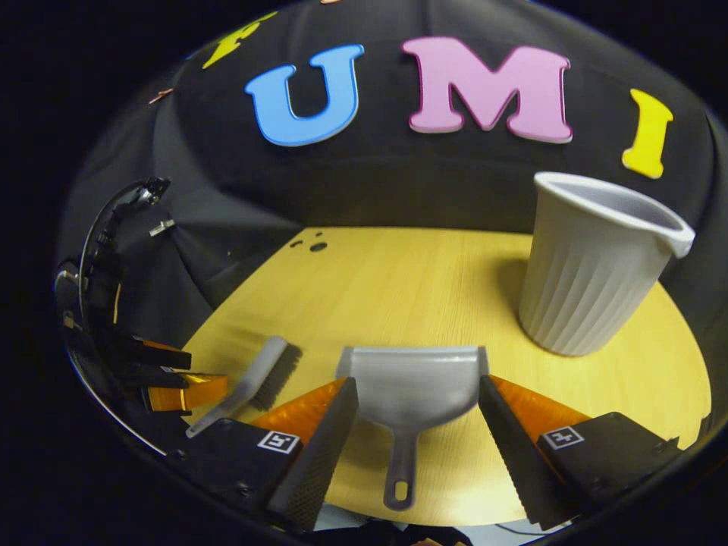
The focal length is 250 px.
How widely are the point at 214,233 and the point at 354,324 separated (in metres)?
0.608

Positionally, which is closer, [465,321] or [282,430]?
[282,430]

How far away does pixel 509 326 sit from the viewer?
1.188ft

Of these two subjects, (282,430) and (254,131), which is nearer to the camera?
(282,430)

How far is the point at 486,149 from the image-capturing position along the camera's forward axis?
1.270ft

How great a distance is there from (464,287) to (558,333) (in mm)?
231

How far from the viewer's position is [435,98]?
33.3 centimetres

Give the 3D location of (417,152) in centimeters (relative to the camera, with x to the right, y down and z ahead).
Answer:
(10.1, -29.4, 45.0)

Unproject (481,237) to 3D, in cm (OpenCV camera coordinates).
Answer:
(30.4, -10.8, 57.5)

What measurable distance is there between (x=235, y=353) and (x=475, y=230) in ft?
2.173

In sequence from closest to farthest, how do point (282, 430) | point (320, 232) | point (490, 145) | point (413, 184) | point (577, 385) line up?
point (282, 430), point (577, 385), point (490, 145), point (413, 184), point (320, 232)

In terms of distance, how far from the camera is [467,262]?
51.7 centimetres

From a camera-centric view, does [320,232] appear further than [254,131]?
Yes

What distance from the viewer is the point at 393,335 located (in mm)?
417

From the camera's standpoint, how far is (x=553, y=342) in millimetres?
262

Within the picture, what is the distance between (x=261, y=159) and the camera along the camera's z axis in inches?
21.43

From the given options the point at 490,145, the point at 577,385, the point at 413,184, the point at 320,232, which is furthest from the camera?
the point at 320,232

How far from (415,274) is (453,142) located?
33.5 cm

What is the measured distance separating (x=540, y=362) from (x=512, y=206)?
0.404m

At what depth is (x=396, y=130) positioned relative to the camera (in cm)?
42.4

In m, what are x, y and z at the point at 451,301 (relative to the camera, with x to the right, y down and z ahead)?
(0.168, 0.063, 0.444)

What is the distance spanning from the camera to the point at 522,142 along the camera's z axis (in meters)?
0.339

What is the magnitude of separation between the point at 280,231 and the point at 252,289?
224 millimetres
